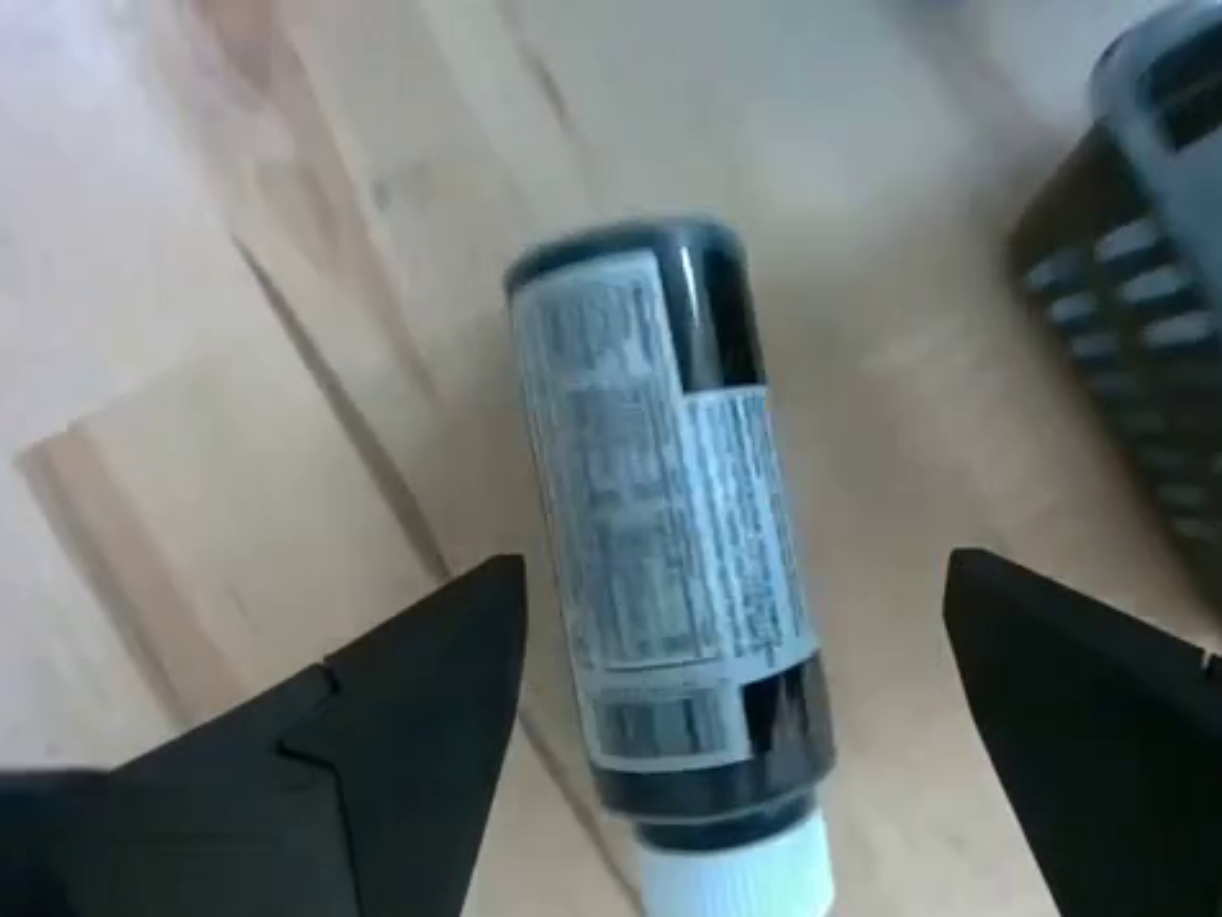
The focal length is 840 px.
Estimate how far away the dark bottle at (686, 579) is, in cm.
11.2
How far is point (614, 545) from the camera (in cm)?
10.3
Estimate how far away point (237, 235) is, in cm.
13.0
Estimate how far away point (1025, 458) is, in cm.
15.0
